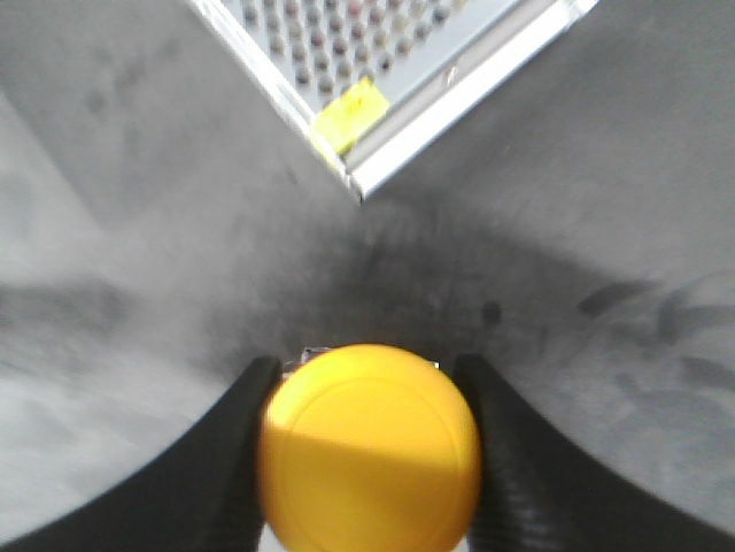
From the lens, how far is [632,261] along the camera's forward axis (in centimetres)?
18.1

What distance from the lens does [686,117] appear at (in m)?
0.186

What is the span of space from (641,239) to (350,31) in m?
0.110

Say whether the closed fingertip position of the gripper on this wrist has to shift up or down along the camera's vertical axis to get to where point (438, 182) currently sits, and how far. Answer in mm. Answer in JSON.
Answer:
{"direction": "up", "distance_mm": 55}

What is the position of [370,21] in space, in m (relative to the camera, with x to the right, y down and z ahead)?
(0.001, -0.064, 0.155)

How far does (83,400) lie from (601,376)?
0.541 ft

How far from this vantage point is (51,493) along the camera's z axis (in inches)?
7.19

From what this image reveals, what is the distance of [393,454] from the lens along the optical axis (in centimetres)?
9.6

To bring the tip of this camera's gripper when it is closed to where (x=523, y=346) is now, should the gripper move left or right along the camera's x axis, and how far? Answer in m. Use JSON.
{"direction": "right", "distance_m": 0.049}

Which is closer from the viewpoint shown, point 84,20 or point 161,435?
point 161,435

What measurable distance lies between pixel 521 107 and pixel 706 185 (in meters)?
0.063

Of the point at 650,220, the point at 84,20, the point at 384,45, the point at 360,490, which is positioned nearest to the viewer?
the point at 360,490

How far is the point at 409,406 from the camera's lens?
0.324 feet

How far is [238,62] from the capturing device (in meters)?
0.198

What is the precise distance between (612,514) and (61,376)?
17.7 cm

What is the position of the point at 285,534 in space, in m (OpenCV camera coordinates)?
(-0.014, 0.046, 0.095)

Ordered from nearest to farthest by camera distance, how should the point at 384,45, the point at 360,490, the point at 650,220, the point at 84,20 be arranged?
the point at 360,490 < the point at 384,45 < the point at 650,220 < the point at 84,20

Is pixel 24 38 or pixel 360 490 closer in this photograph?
pixel 360 490

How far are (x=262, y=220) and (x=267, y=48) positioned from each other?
0.056 meters

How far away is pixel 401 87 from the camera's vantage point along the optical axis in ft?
0.499

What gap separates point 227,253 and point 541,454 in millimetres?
133

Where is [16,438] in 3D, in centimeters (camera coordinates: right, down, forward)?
(-11.4, 5.9, 18.6)

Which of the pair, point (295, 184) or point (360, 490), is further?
point (295, 184)

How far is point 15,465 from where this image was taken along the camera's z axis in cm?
18.4

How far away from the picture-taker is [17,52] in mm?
204

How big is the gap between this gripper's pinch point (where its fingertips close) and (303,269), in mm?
75

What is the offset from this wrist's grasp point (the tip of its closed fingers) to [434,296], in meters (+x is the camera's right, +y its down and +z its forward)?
(0.022, -0.017, 0.063)
